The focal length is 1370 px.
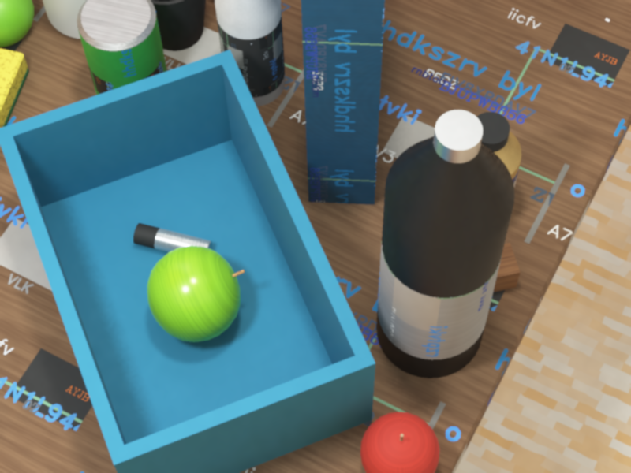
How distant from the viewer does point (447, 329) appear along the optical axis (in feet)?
3.372

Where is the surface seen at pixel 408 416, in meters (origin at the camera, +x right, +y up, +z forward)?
(0.072, -0.138, 1.050)

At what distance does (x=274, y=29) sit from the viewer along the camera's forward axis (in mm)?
1155

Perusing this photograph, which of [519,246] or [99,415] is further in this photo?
[519,246]

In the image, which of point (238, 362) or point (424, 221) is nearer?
point (424, 221)

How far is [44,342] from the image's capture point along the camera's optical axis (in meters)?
1.135

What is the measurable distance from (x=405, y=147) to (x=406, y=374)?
0.708 feet

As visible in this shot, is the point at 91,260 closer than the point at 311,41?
No

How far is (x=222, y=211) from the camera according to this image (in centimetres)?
118.6

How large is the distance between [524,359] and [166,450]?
95.7 cm

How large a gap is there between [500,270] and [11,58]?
478 mm

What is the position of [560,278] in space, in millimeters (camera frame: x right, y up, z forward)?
(341, -59, 1906)

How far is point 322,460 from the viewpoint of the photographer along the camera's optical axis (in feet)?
3.559

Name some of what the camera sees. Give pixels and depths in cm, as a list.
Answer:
- bottle [441, 247]: 91.0 cm
- battery [166, 239]: 115.5 cm

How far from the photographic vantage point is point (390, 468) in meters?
1.030

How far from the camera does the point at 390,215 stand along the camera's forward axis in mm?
925

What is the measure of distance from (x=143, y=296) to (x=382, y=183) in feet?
0.756

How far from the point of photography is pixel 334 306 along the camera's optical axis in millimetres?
1015
